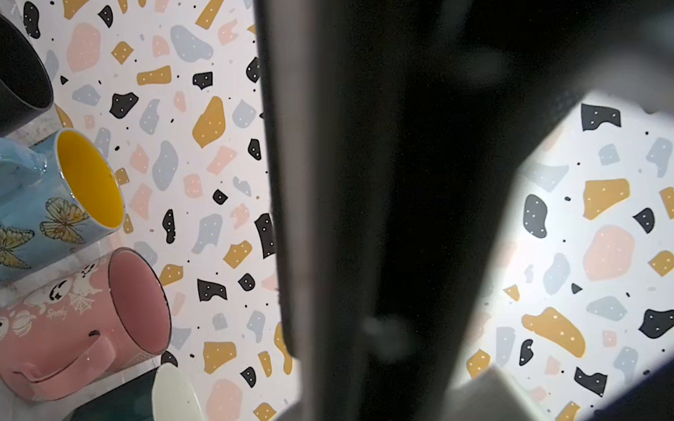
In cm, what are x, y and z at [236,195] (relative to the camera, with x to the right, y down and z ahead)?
(-13.9, -1.8, 55.6)

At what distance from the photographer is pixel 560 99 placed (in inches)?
1.65

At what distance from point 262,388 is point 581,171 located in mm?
461

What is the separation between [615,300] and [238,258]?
45.5 cm

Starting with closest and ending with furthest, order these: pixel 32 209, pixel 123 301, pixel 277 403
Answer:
pixel 32 209, pixel 123 301, pixel 277 403

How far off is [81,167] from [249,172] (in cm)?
24.3

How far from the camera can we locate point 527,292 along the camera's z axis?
0.57m

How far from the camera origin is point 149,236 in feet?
1.80

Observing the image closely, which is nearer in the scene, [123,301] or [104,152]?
[123,301]

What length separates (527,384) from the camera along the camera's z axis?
0.56 metres

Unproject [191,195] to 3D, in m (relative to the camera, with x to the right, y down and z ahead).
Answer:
(-0.202, -0.019, 0.554)

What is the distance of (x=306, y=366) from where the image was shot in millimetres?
51

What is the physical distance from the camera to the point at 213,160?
55.6cm

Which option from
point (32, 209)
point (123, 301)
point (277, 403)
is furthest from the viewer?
point (277, 403)

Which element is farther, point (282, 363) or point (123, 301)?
point (282, 363)

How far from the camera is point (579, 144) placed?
575mm

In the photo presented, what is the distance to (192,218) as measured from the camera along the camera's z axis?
1.814ft

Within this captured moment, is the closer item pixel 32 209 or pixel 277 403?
pixel 32 209

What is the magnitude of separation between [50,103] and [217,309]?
12.52 inches

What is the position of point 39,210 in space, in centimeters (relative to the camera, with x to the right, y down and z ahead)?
(-21.7, -0.2, 27.2)

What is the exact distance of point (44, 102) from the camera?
0.33 m

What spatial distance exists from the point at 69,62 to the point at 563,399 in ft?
2.51

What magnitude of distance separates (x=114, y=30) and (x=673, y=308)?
764 mm
